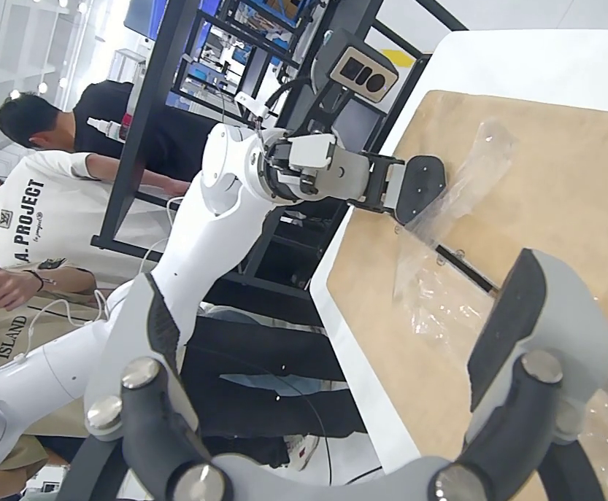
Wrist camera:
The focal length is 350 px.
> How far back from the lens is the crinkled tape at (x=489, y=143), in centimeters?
24.8 centimeters
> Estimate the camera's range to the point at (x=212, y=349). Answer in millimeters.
979 millimeters
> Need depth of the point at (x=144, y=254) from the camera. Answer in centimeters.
92.3 centimeters
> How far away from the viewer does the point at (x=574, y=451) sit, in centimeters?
7.1 centimeters
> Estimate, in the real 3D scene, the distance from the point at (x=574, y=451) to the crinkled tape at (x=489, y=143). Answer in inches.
9.0 inches
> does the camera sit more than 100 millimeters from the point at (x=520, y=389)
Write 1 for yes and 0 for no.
0
